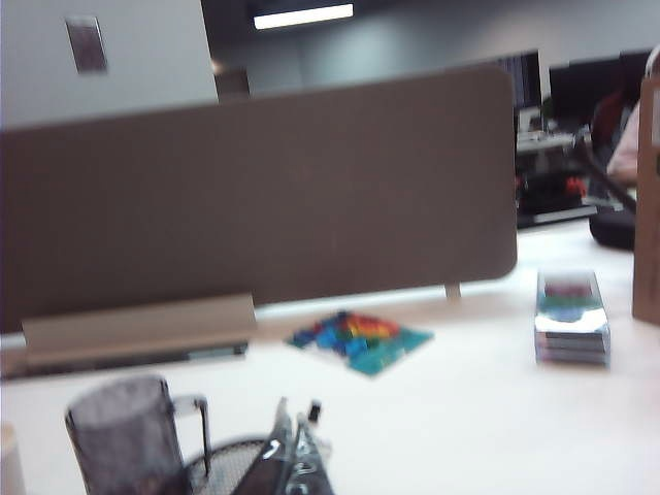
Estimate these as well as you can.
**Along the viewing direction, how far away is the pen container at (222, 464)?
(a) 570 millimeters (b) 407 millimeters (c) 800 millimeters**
(b)

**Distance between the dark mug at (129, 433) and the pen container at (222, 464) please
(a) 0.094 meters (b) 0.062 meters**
(a)

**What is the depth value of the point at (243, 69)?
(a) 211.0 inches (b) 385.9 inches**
(a)

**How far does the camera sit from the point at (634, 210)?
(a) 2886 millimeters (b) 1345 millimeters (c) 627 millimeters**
(c)

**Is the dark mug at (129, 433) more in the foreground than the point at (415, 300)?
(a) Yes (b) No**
(a)

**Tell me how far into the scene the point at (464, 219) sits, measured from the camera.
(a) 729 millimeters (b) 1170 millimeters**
(a)

